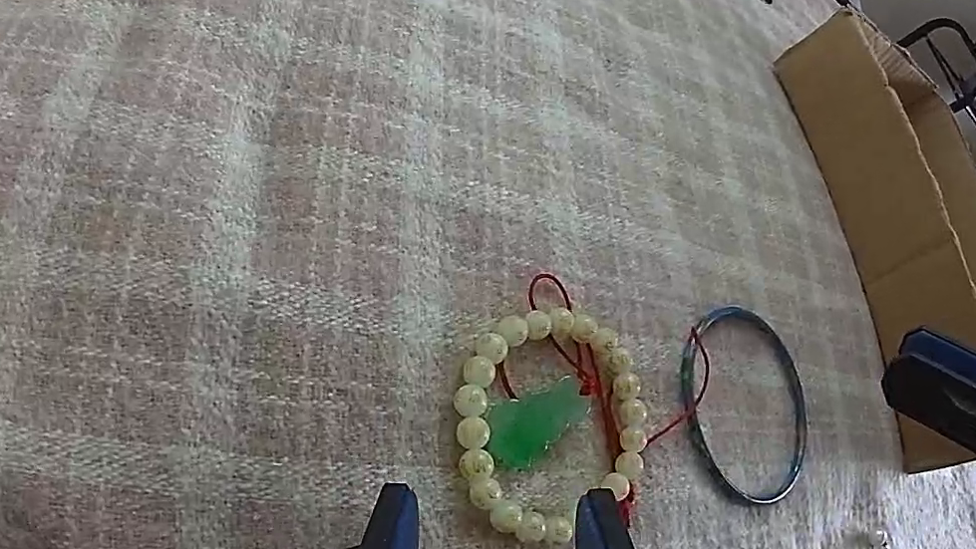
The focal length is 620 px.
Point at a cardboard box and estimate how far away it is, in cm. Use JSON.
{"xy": [913, 203], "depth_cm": 24.4}
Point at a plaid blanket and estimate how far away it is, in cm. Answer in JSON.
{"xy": [149, 86], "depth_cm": 12.7}
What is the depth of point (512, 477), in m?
0.150
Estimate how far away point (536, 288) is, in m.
0.170
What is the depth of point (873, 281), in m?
0.272
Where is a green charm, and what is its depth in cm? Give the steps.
Location: (530, 423)
Edges: (526, 394), (547, 451)
Apparent span = √((547 - 526)² + (451 - 394)²) = 61 px
Real span ≈ 1.5 cm
Depth = focal length · real span / apparent span = 620 · 1.5 / 61 = 15.2 cm
